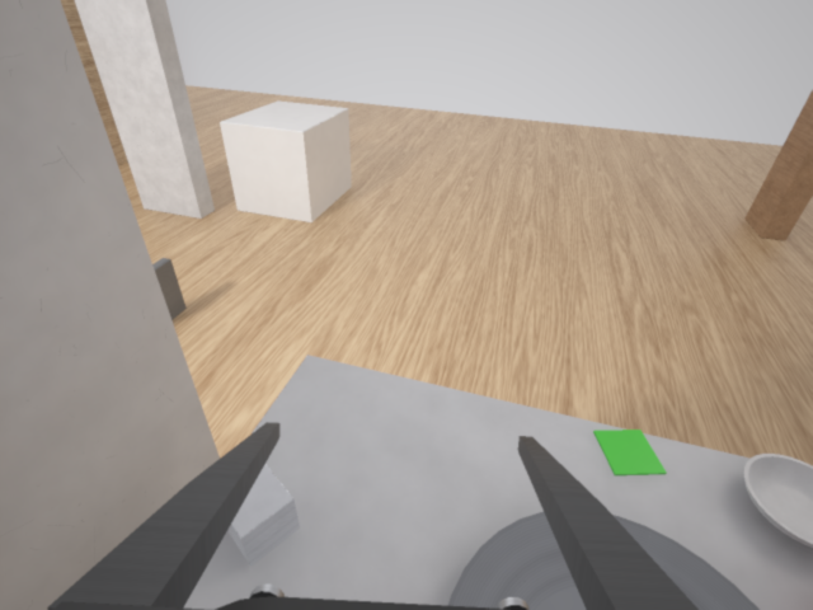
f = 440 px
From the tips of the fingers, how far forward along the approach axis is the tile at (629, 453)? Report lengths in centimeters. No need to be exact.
24 centimeters

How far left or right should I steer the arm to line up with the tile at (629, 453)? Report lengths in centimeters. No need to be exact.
right by 21 centimeters

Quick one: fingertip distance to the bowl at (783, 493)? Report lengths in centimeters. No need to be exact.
42 centimeters

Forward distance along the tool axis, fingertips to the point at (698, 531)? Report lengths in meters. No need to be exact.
0.18 meters

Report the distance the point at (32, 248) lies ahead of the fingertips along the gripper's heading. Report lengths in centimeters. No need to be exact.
25 centimeters

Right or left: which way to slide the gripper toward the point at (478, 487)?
right

